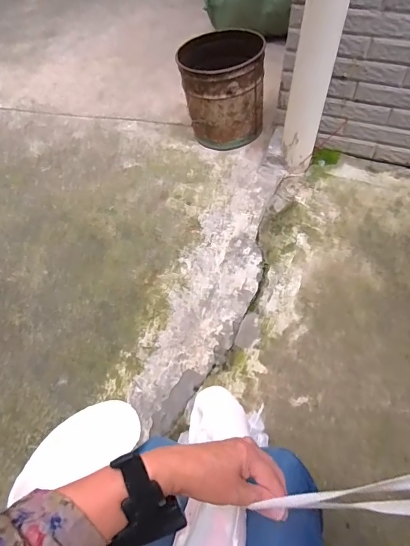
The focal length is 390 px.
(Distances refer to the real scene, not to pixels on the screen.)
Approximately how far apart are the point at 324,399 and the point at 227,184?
81.3cm

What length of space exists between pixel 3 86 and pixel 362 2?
1.754 meters

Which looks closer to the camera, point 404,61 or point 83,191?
point 404,61

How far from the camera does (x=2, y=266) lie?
1.278 metres

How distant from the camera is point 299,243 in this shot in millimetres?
1268

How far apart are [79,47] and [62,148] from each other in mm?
1072

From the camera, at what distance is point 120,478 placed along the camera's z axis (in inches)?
13.18

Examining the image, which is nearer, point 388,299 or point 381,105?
point 388,299

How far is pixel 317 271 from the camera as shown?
1215 millimetres

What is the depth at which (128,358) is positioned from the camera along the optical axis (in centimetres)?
106.4

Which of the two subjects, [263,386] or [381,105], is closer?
[263,386]

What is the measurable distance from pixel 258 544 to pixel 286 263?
2.791ft

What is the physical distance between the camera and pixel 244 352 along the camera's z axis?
1.068 m

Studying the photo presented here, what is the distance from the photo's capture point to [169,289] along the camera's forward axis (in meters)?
1.192

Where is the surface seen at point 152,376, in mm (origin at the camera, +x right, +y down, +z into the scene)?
(-141, 277, 1029)

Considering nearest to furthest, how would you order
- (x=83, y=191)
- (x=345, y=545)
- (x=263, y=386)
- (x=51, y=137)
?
(x=345, y=545) < (x=263, y=386) < (x=83, y=191) < (x=51, y=137)

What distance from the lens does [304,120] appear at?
1281 millimetres

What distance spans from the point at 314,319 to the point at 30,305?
33.77 inches

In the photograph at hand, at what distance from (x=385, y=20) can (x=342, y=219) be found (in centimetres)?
58.0

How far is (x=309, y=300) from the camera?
115.8 cm

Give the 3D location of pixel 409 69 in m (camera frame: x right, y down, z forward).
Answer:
(0.620, -0.617, 1.187)

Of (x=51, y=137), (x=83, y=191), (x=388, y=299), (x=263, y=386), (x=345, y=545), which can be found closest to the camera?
(x=345, y=545)

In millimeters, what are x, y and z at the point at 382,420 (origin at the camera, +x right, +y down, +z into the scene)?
(456, 378, 1000)
